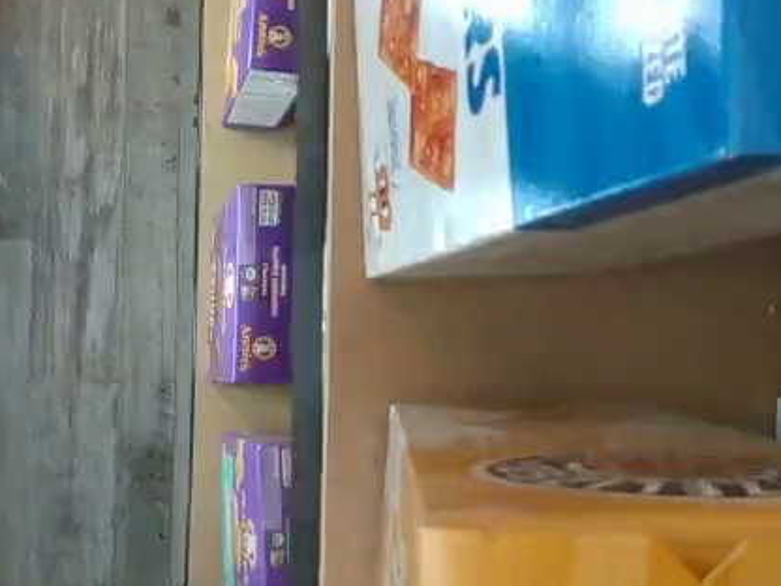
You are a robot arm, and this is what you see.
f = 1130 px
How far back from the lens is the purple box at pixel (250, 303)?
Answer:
~77.4 centimetres
